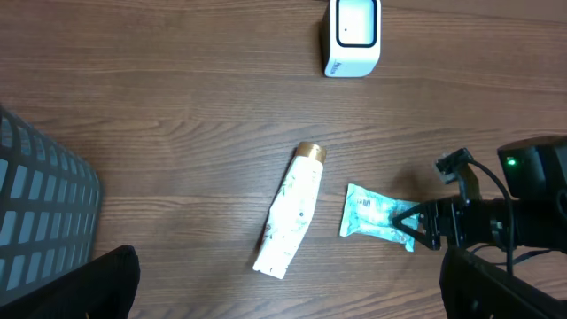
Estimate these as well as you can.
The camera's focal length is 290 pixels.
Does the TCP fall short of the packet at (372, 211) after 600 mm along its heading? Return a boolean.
False
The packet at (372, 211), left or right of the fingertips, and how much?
0.146 m to the right.
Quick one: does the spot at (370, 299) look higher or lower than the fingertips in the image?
Lower.
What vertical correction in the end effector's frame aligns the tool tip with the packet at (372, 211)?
0.216 m down.
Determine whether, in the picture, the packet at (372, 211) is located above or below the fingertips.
Above.
